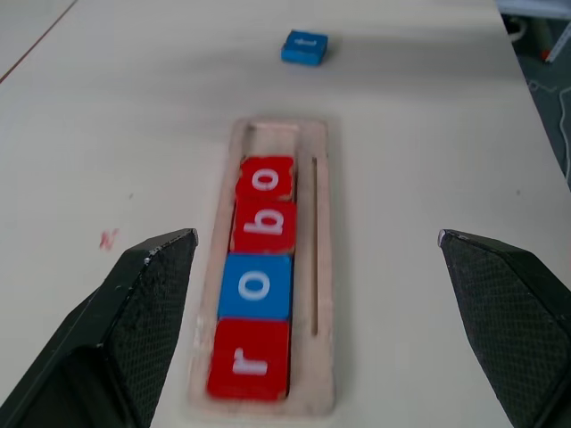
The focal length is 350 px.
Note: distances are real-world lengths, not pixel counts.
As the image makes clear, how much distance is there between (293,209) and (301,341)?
0.061m

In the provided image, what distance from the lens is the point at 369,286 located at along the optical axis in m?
0.161

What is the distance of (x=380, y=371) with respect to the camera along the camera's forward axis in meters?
0.140

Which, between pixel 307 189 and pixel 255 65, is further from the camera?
pixel 255 65

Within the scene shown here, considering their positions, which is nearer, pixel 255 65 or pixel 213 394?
pixel 213 394

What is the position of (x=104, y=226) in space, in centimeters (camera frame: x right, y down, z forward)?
(-9.5, 0.6, 18.3)

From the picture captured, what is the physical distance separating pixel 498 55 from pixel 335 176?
7.20 inches

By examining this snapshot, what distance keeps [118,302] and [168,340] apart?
0.022 m

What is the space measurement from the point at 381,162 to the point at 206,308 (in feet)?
0.407

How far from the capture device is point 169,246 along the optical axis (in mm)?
80

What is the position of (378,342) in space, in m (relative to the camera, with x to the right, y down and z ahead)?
(0.039, 0.053, 0.147)

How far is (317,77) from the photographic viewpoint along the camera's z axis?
25.0 cm

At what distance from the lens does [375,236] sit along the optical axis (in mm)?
175

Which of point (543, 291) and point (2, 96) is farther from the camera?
point (2, 96)

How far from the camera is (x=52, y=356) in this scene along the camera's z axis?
5.4cm

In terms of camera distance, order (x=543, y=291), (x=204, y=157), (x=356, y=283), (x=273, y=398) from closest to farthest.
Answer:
(x=543, y=291) < (x=273, y=398) < (x=356, y=283) < (x=204, y=157)

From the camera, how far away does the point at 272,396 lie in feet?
0.417

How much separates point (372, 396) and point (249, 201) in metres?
0.101

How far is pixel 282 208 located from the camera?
17.3cm

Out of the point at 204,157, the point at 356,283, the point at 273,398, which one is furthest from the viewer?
the point at 204,157

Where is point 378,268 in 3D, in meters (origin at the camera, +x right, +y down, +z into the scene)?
(0.043, 0.025, 0.166)

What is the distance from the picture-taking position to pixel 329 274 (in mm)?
166

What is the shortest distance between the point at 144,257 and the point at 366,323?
10.9 centimetres
